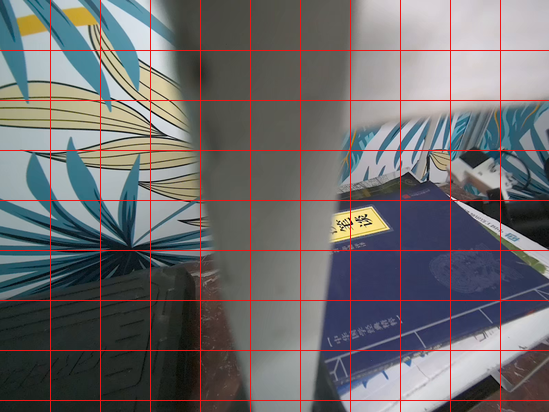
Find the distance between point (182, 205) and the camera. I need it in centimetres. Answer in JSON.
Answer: {"value_cm": 43.9}
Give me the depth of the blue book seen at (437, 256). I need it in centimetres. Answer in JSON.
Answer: {"value_cm": 17.0}
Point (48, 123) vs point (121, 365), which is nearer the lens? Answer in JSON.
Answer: {"value": "point (121, 365)"}
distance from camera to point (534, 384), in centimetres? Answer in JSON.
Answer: {"value_cm": 27.8}
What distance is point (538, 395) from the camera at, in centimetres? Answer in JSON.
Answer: {"value_cm": 27.0}
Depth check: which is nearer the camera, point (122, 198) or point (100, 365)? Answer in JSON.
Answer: {"value": "point (100, 365)"}
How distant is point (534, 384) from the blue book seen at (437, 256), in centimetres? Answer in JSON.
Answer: {"value_cm": 29.3}
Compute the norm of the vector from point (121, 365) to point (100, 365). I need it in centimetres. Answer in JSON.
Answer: {"value_cm": 2.3}
